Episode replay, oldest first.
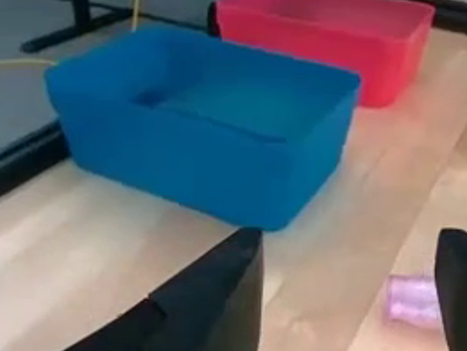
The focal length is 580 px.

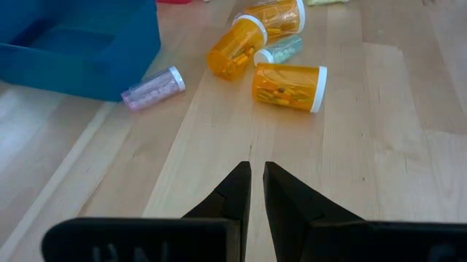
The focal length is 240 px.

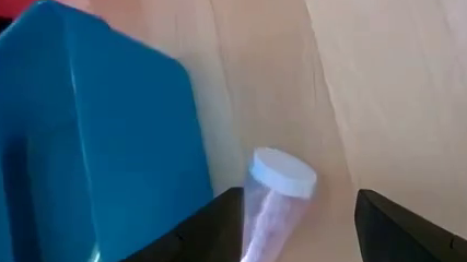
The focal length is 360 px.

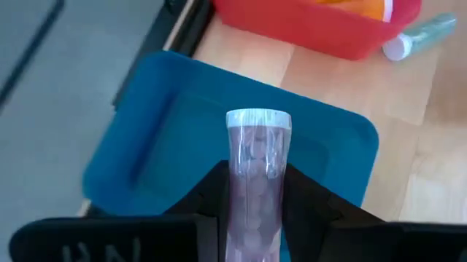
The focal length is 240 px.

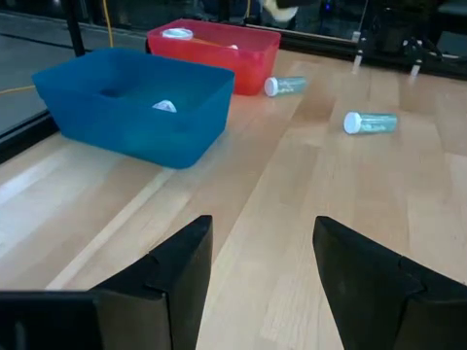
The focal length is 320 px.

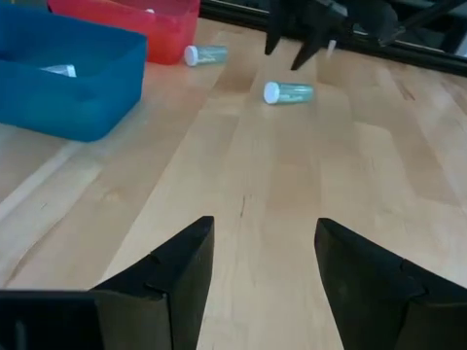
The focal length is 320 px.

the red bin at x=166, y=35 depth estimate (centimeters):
42
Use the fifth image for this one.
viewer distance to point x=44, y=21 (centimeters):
403
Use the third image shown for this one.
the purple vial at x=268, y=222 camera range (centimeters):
13
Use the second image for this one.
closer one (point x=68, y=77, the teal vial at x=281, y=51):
point x=68, y=77
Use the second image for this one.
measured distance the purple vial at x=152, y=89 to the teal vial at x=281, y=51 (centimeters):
15
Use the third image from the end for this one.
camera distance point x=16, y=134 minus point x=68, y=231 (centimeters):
81
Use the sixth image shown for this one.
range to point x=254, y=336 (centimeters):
18
